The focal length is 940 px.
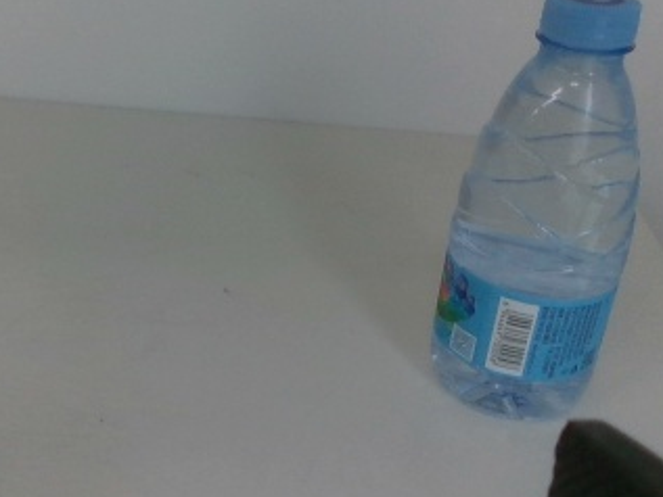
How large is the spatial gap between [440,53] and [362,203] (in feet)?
0.47

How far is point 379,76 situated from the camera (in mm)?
648

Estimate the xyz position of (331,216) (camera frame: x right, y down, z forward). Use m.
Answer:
(0.000, -0.018, 0.541)

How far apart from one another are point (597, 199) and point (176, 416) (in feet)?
0.59

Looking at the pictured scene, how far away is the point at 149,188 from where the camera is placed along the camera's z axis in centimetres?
53.9

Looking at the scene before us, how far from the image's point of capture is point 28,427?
1.170 ft

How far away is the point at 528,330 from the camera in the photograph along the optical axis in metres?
0.38

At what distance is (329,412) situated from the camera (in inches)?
15.37

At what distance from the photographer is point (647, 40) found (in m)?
0.64

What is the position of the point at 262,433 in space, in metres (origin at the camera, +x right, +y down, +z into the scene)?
(-0.027, 0.073, 0.373)

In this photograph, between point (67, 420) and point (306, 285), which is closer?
point (67, 420)

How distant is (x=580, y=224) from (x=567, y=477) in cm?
25.3

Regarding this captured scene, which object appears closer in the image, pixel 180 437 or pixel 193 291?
pixel 180 437

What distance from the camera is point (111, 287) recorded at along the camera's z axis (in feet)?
1.47

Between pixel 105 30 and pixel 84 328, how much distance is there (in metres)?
0.28

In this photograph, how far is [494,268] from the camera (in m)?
0.37

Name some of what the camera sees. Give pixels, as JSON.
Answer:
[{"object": "water bottle", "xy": [549, 211]}]
